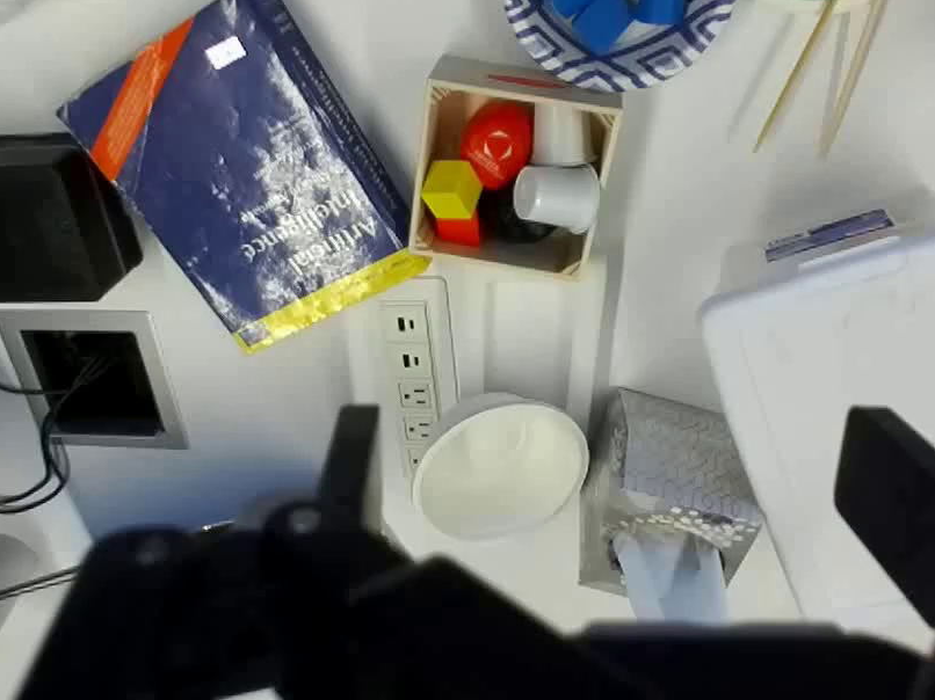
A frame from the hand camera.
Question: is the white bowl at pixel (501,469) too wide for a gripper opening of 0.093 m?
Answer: yes

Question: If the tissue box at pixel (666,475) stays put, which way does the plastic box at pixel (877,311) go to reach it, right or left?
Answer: left

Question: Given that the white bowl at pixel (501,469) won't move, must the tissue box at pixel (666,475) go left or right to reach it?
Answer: left

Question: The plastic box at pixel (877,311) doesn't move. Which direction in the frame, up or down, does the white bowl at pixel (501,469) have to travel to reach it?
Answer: up

